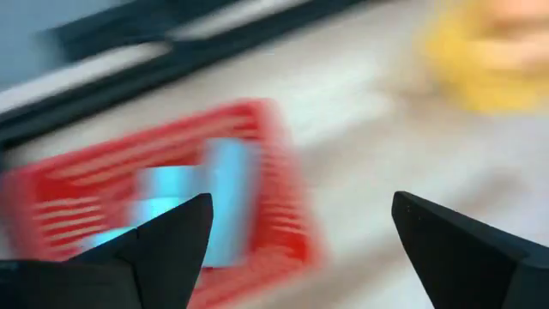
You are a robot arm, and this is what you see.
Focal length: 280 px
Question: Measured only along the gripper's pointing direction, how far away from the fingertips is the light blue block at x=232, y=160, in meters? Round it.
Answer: Approximately 0.08 meters

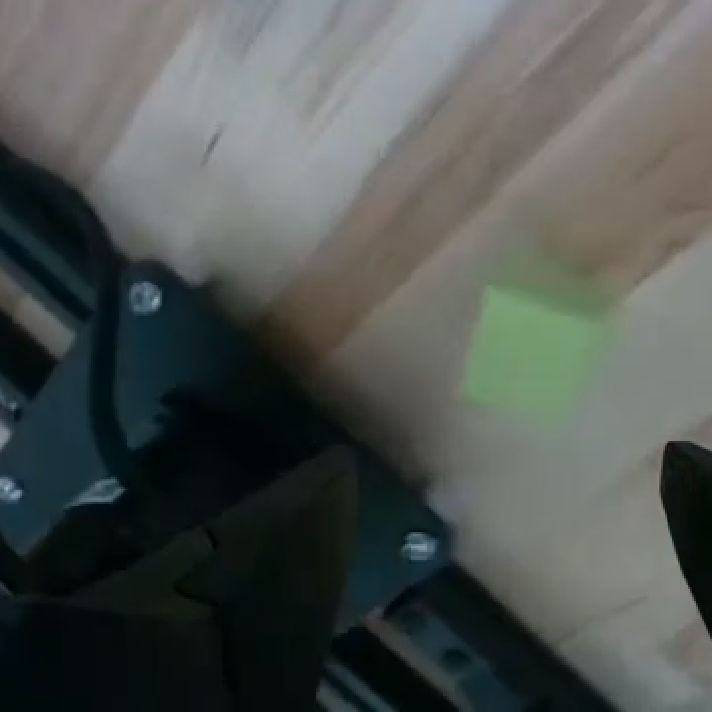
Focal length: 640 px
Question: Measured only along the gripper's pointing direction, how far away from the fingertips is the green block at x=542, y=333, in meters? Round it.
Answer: Approximately 0.05 meters

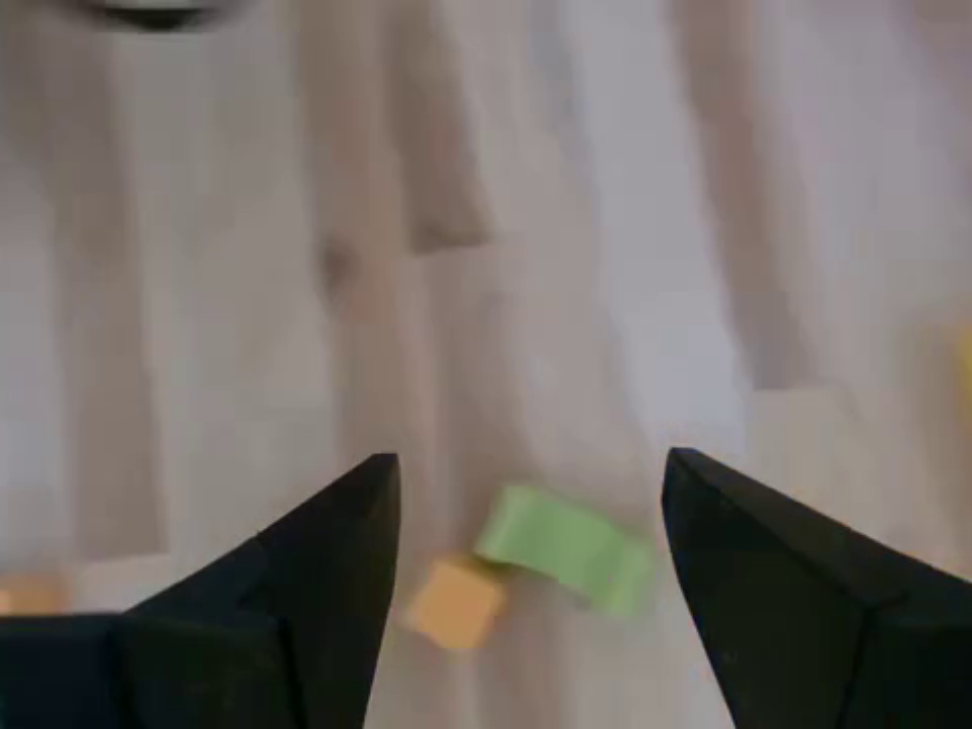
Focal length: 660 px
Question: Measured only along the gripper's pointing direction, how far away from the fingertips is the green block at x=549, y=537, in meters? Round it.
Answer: Approximately 0.13 meters

